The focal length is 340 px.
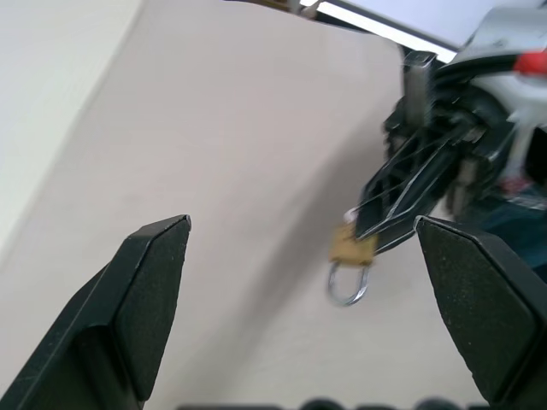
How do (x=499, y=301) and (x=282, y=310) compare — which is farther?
(x=282, y=310)

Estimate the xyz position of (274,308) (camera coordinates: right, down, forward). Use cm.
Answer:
(0.1, 7.8, 25.5)

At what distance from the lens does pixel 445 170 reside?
146 millimetres

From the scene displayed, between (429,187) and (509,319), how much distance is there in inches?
3.41

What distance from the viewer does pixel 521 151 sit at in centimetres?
14.8

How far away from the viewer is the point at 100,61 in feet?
1.27

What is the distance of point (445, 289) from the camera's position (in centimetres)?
8.9

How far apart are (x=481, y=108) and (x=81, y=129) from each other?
33.2 centimetres

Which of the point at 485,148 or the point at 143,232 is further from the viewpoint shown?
the point at 485,148

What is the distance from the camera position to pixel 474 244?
0.08 metres

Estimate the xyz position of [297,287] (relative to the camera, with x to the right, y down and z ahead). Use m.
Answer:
(0.019, 0.064, 0.267)

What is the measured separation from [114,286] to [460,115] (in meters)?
0.16

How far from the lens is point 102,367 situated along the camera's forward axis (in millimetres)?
60

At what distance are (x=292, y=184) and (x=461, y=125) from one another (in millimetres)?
189

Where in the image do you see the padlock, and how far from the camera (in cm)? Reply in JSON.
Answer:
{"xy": [352, 249], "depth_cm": 14.2}

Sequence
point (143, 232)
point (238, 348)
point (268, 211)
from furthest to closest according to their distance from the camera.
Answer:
1. point (268, 211)
2. point (238, 348)
3. point (143, 232)

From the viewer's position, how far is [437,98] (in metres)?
0.16

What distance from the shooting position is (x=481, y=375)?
2.87 inches
